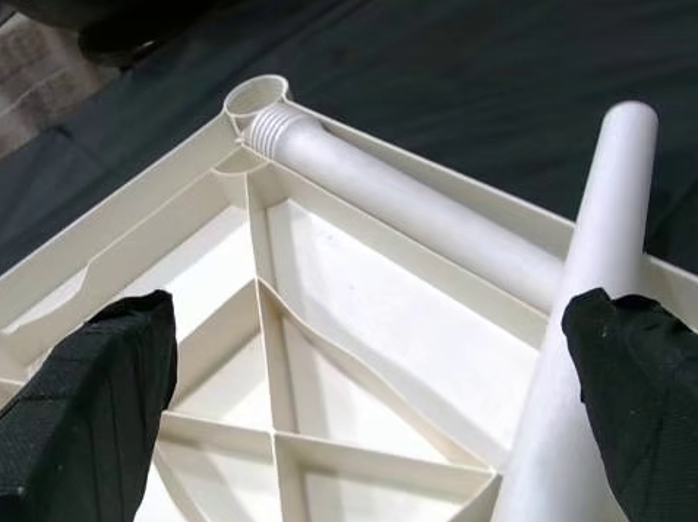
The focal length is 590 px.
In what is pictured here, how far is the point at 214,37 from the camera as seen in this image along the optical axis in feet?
2.006

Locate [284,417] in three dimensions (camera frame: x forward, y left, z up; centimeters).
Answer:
(26.2, 2.8, -6.9)

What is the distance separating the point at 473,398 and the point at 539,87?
23.2 centimetres

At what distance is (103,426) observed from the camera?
0.237 feet

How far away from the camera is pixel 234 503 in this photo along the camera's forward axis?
0.248 metres

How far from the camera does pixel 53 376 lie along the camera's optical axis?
7.1cm

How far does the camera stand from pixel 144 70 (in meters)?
0.609

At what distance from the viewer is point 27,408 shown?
0.065 meters

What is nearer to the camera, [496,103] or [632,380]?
[632,380]

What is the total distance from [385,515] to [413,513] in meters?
0.011

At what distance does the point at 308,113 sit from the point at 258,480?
0.241 m

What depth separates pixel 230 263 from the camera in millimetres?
351

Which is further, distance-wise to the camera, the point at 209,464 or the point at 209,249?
the point at 209,249

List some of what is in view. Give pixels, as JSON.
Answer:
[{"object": "corner socket", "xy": [256, 98]}]

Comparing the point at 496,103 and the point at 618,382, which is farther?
the point at 496,103

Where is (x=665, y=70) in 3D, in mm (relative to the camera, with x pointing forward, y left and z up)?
(371, -192, 116)

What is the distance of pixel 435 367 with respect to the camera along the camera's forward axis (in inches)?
10.65
